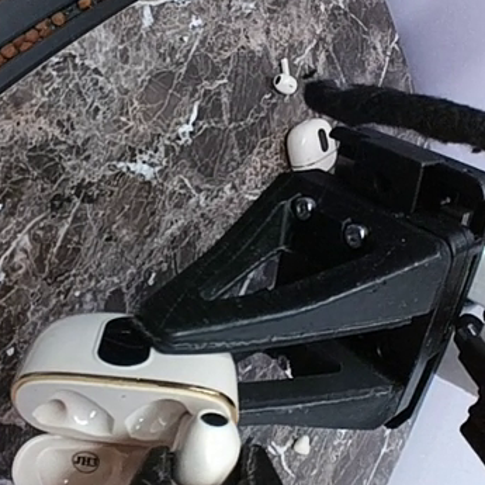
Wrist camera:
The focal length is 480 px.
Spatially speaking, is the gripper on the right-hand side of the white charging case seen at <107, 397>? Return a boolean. True
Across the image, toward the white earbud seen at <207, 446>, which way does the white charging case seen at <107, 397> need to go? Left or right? Right.
